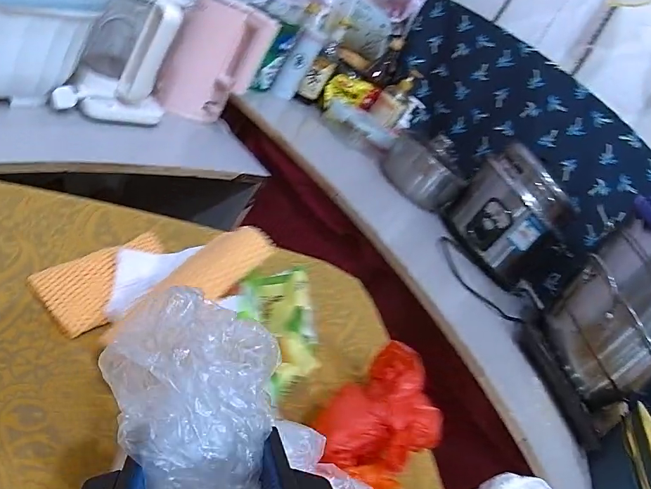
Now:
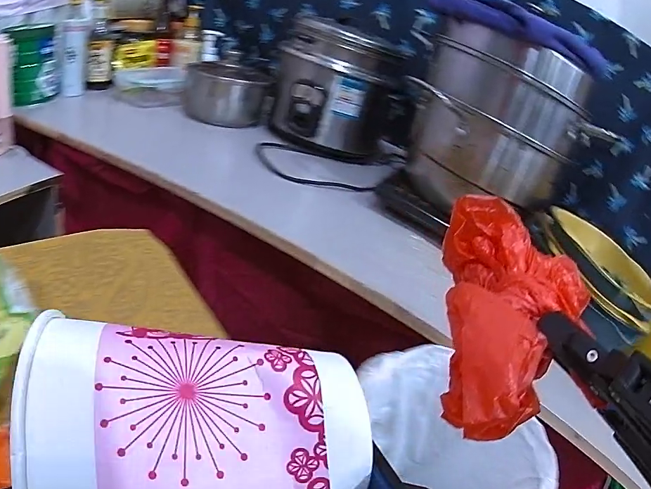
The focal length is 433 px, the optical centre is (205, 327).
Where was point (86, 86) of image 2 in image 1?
[294, 95]
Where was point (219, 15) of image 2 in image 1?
[423, 87]
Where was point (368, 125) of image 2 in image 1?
[522, 260]
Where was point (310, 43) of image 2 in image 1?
[516, 169]
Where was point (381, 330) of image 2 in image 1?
[487, 445]
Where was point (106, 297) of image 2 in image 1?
[338, 338]
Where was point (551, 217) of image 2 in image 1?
[635, 408]
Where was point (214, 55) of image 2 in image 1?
[408, 123]
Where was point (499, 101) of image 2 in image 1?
[641, 301]
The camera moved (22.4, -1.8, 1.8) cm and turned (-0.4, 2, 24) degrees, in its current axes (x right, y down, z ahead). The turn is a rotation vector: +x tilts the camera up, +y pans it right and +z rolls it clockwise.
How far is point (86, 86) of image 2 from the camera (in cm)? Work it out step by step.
In image 1: (294, 95)
Lens distortion: too large to triangulate
Depth by eye ≈ 91.5 cm
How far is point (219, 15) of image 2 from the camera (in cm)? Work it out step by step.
In image 1: (423, 87)
Lens distortion: too large to triangulate
Depth by eye ≈ 100.2 cm
